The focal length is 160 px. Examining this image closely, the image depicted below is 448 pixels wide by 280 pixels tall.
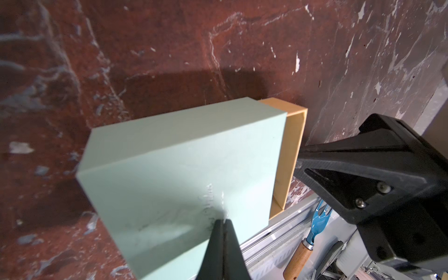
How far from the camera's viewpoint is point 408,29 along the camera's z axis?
19.7 centimetres

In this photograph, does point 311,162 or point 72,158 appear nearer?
point 72,158

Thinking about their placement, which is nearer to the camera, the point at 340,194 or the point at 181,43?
the point at 181,43

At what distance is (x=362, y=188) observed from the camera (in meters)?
0.124

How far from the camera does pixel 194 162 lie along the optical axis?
67 mm

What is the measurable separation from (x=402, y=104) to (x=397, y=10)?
0.229 m

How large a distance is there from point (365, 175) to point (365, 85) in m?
0.152

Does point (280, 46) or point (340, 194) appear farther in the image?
point (340, 194)

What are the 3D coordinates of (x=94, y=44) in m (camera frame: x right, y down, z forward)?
(-0.052, -0.036, 0.064)

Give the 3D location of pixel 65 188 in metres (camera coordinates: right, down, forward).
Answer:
(-0.078, 0.023, 0.078)

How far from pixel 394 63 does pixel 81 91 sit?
343 mm

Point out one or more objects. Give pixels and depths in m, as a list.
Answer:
- mint-green box (169, 169): 0.063 m

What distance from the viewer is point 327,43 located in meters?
0.133

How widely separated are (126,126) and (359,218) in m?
0.179

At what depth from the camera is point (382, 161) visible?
0.341ft

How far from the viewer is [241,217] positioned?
102 millimetres

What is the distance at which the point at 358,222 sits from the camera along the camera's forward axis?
5.17 inches

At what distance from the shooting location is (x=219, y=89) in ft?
0.325
